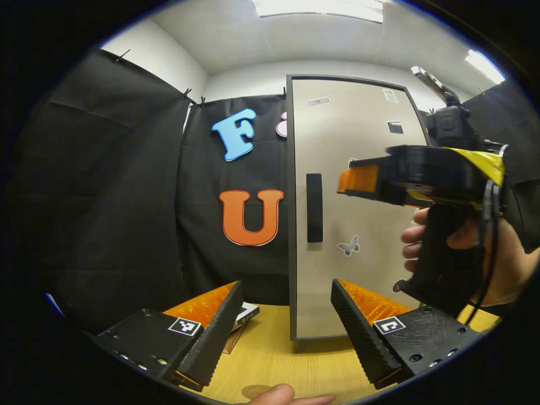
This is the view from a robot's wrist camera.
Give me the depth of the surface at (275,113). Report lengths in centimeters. 89.3 cm.
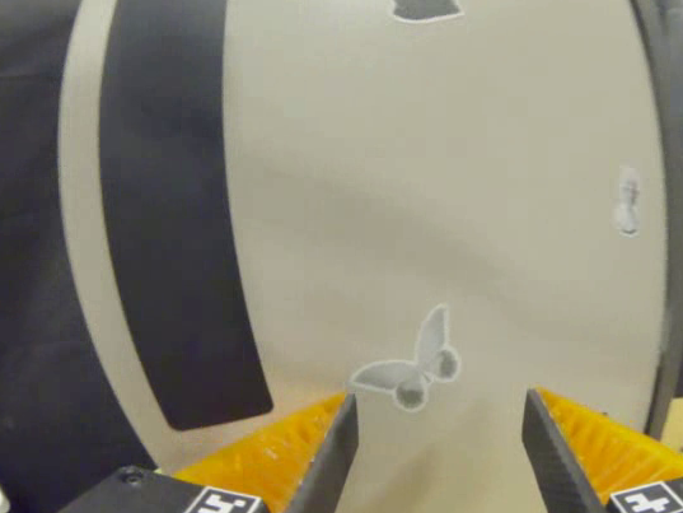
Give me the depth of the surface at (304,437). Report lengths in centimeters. 11.5 cm.
